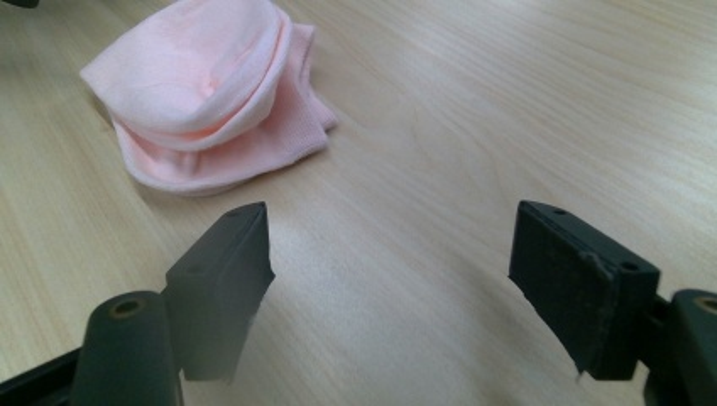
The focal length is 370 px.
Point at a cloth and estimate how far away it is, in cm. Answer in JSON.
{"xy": [198, 80], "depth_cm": 15.1}
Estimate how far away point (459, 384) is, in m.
0.101
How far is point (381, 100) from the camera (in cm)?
16.5
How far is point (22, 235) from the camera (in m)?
0.128
